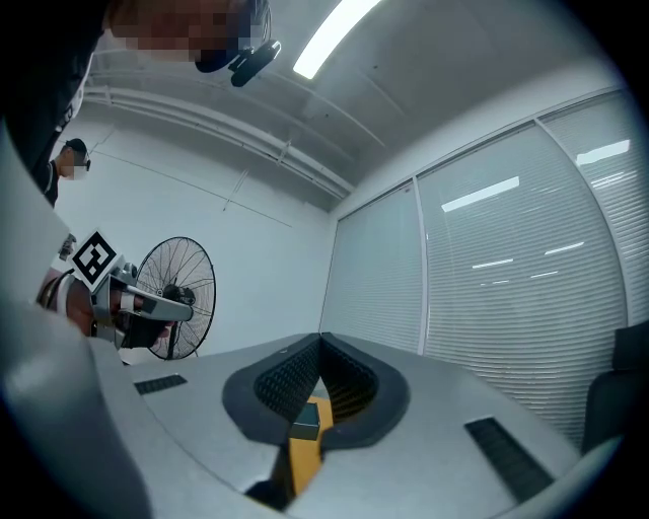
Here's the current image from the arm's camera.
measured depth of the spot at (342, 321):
133.8 centimeters
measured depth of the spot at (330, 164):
237.7 centimeters
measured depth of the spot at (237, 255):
149.3 centimeters
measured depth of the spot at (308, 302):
170.5 centimeters
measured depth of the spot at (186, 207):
132.1 centimeters
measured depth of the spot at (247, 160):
187.1 centimeters
